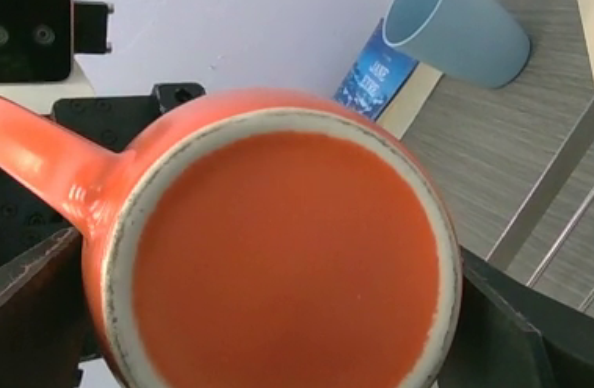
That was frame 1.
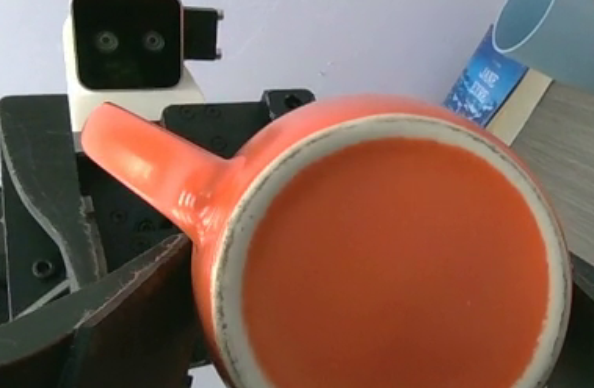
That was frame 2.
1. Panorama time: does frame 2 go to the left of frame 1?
yes
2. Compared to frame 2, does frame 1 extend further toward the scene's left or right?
right
